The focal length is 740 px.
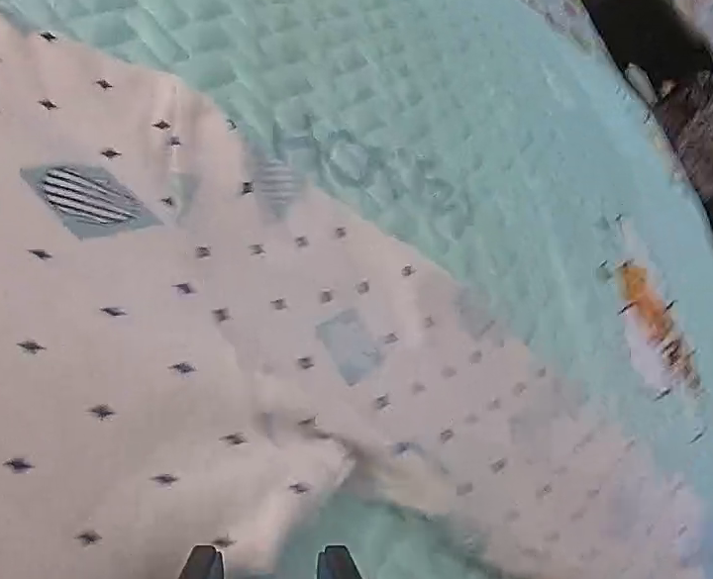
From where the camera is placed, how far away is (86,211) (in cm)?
19.6

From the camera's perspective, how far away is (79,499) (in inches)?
6.05

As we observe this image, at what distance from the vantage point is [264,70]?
0.30 m

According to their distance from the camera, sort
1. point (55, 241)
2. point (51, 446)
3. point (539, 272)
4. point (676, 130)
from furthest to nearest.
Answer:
point (676, 130), point (539, 272), point (55, 241), point (51, 446)

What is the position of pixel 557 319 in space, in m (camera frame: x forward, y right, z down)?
(0.386, 0.107, 0.014)

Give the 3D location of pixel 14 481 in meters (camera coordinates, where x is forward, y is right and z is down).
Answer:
(0.144, -0.074, 0.041)

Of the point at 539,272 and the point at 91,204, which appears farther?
the point at 539,272

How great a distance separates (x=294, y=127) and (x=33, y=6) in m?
0.12

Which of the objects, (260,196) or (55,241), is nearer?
(55,241)

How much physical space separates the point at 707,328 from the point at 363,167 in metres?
0.45

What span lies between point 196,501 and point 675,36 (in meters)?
1.79

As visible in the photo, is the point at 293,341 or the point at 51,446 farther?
the point at 293,341

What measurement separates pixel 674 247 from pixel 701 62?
4.188 ft

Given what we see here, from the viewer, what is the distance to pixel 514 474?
287 millimetres

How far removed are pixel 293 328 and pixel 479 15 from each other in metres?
0.45

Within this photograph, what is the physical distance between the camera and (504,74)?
541 millimetres

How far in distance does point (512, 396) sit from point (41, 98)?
22.2 centimetres

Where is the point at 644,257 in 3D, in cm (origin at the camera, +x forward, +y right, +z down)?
(57.0, 23.4, -3.0)

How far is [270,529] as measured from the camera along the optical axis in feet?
0.61

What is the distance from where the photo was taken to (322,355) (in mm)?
239

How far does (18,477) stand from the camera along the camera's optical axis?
0.14m

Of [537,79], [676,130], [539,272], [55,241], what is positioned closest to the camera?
[55,241]

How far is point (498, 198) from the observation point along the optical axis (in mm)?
406
